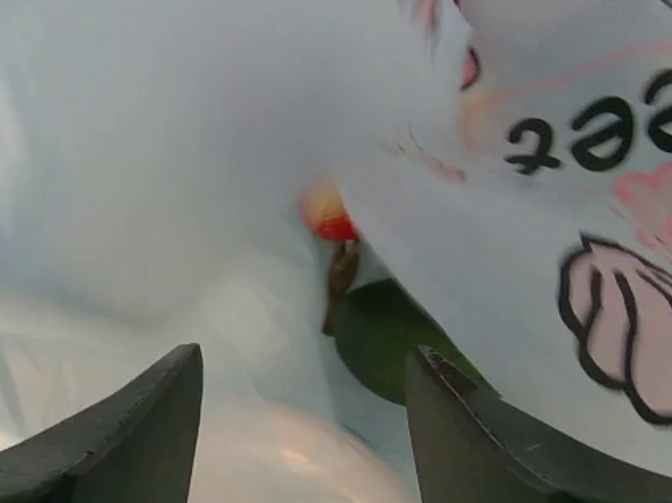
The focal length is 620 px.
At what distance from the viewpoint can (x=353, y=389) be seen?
11.84 inches

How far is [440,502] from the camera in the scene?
0.11m

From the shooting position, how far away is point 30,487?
6.3cm

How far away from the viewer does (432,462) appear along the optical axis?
0.12 meters

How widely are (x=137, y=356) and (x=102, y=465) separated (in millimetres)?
242

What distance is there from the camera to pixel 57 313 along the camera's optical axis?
31.7 centimetres

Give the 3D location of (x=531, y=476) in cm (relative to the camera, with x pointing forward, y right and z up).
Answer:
(7.5, 2.3, -2.7)

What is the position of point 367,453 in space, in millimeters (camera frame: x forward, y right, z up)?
(297, 15, -97)

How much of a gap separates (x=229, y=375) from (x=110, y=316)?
0.07 metres

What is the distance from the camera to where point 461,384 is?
117mm

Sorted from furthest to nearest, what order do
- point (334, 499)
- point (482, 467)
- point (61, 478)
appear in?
point (334, 499), point (482, 467), point (61, 478)

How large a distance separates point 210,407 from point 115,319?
0.07 metres

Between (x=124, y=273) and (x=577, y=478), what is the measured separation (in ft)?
0.92

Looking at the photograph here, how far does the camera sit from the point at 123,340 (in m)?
0.31

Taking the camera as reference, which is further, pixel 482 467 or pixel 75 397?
pixel 75 397

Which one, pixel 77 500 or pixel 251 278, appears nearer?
pixel 77 500

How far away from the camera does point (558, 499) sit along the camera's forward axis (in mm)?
65
